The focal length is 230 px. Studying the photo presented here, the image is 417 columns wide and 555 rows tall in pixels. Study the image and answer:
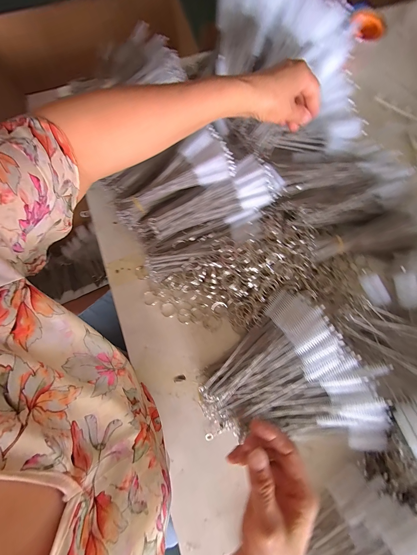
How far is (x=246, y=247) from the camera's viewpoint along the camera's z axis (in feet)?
1.218

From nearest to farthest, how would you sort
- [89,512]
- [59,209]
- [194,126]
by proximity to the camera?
[89,512] < [59,209] < [194,126]

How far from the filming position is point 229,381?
0.334 metres

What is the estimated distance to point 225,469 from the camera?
0.336 m

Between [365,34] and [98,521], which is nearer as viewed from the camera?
[98,521]

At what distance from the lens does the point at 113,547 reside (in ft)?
0.538

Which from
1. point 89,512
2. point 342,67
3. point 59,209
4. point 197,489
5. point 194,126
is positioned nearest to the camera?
point 89,512

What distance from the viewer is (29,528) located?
0.133m

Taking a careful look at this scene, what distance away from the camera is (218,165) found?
0.345 metres

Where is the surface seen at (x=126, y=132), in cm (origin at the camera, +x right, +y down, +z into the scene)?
(-8.8, -15.7, 24.7)

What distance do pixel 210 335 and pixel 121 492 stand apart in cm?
22.2

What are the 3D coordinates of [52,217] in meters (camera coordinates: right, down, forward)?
(-0.160, -0.061, 0.234)

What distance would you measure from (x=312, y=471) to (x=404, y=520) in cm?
10.4

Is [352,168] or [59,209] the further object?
[352,168]

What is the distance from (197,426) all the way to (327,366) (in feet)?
0.702

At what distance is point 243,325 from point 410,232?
288mm

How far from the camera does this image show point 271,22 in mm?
359

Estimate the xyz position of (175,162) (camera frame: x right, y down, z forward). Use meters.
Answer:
(-0.054, -0.187, 0.370)

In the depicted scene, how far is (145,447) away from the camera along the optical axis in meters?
0.231

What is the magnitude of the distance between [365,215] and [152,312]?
15.75 inches

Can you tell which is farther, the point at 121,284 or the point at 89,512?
the point at 121,284

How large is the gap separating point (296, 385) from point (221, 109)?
1.199 ft

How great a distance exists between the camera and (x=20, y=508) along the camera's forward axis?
0.134m
